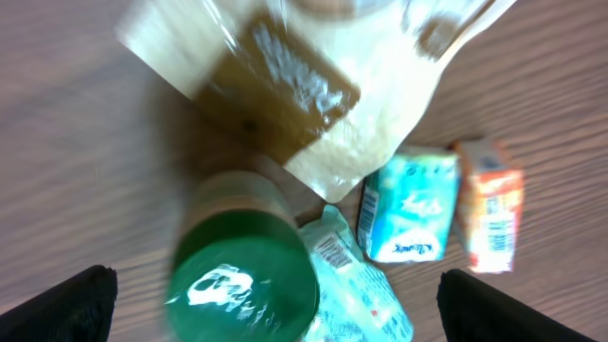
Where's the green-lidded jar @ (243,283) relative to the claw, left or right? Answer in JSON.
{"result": "left"}
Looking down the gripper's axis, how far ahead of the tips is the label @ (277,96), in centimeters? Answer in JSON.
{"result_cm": 10.2}
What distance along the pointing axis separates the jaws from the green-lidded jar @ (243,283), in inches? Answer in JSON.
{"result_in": 1.1}
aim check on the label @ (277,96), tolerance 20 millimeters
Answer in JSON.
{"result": false}
